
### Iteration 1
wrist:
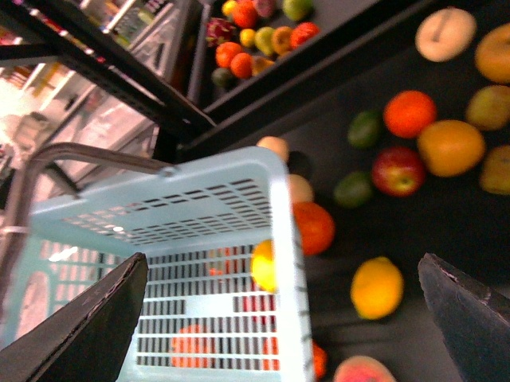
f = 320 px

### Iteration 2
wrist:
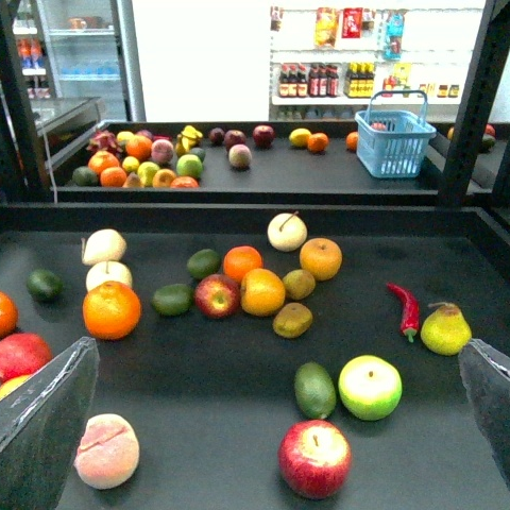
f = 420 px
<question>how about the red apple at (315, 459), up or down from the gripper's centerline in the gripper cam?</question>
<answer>down</answer>
